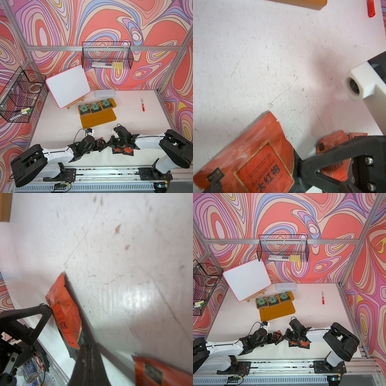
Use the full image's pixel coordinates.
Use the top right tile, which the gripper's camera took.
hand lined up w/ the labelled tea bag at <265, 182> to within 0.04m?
Yes
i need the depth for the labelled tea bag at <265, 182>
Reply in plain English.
The image puts the labelled tea bag at <265, 182> at a depth of 0.116m.
